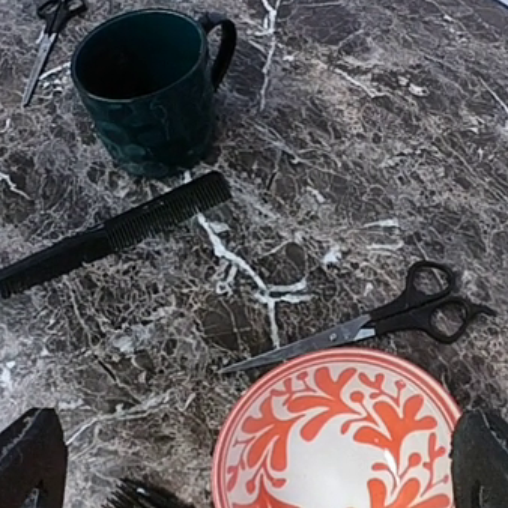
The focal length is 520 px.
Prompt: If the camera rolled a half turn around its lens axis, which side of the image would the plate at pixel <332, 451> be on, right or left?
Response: left

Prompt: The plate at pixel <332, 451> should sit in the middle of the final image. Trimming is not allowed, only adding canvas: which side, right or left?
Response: right

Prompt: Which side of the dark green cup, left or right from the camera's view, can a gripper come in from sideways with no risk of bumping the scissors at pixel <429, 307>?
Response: left

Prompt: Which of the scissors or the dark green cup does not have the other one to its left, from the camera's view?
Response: the dark green cup

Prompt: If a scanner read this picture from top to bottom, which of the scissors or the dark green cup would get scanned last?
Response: the scissors

